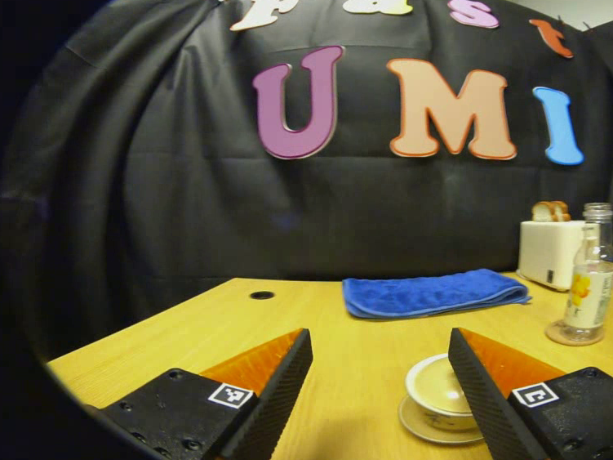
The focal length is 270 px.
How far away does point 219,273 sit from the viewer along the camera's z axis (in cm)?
67.0

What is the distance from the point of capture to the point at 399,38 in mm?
510

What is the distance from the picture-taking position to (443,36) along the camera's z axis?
474mm

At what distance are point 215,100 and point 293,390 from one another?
0.769 meters

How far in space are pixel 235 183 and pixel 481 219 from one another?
0.619m

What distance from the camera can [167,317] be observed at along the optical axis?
14.61 inches

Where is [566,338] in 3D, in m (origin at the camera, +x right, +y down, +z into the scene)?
(0.281, 0.153, 0.160)

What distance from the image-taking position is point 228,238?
0.663m

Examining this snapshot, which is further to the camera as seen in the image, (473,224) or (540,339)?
(473,224)

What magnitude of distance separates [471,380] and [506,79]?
30.98 inches

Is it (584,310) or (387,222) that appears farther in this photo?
(387,222)

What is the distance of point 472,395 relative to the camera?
2.90 inches

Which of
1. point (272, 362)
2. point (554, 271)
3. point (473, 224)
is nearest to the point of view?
point (272, 362)

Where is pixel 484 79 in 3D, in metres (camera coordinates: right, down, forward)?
(0.426, -0.454, 0.453)

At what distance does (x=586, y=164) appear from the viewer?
38.4 cm

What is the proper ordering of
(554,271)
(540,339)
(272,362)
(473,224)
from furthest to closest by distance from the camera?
(473,224)
(554,271)
(540,339)
(272,362)

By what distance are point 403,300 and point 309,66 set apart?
60.9 cm

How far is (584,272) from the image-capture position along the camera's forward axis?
15.5 centimetres

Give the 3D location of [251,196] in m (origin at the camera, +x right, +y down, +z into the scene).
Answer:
(-0.140, -0.092, 0.643)

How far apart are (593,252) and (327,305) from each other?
0.428 meters

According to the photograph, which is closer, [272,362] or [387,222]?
[272,362]

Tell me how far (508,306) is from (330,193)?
46.3 centimetres

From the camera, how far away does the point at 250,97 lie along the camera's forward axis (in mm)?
622
